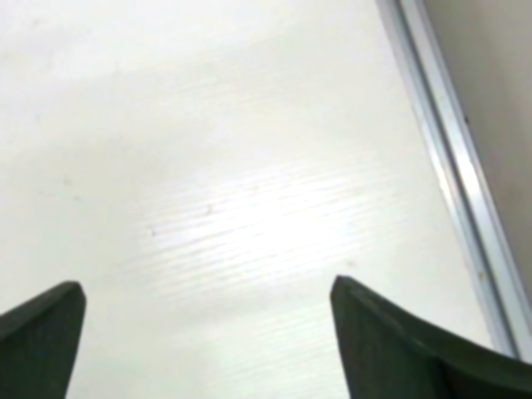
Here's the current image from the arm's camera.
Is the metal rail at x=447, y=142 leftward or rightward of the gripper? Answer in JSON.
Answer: {"answer": "right"}
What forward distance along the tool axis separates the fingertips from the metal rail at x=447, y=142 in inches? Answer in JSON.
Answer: {"answer_in": 6.4}
